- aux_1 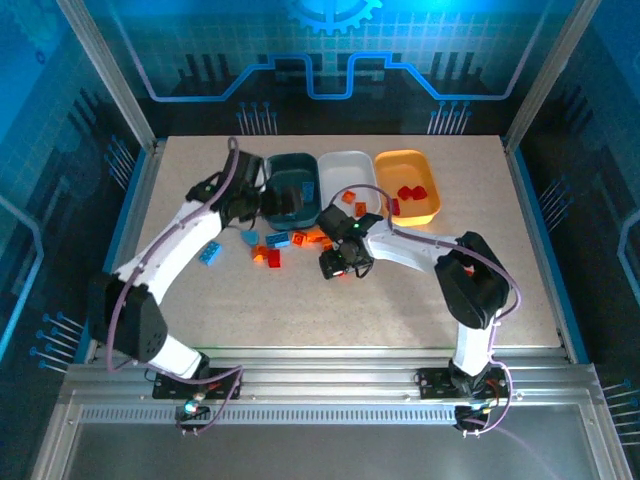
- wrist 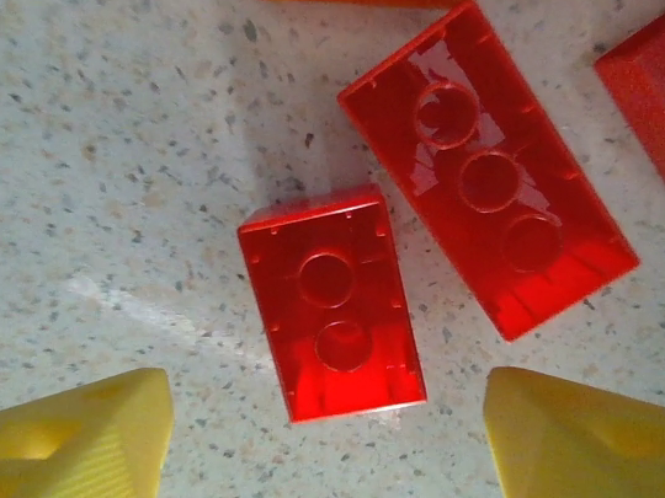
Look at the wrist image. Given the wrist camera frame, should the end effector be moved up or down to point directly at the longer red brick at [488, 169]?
In the camera picture, the vertical way to aim at the longer red brick at [488, 169] is up.
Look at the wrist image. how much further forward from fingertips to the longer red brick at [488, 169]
The longer red brick at [488, 169] lies ahead of the gripper tips, along the gripper axis, by 2.3 centimeters.
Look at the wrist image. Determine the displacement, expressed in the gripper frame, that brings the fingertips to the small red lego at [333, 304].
To touch the small red lego at [333, 304], the robot must shift its gripper 0.1 centimeters to the right, 0.8 centimeters up and 1.7 centimeters forward.
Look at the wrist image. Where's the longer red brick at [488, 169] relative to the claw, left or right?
To bring the tool in line with the longer red brick at [488, 169], nudge it right.
